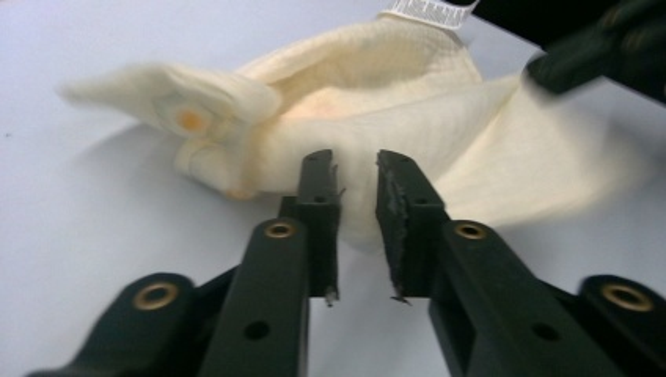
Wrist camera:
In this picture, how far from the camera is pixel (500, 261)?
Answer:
66 millimetres
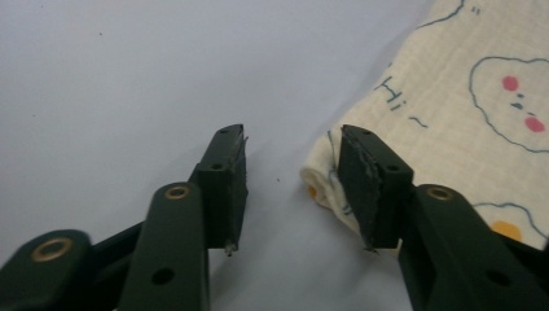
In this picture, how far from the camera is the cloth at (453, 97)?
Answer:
117 millimetres
